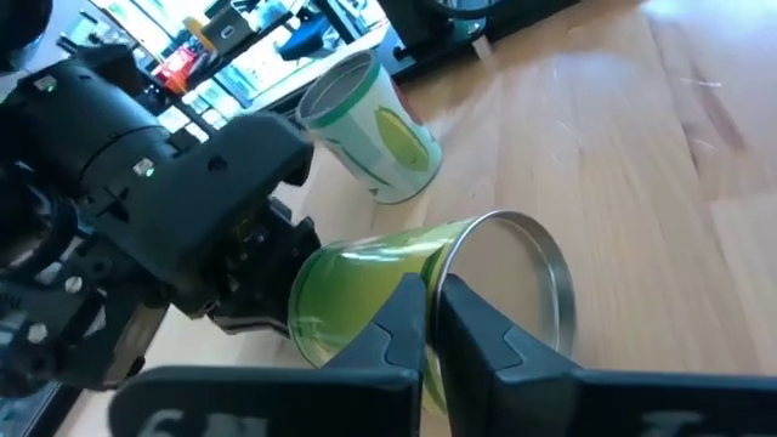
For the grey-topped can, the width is 5.7 centimeters.
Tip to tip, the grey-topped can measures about 10.0 centimeters.
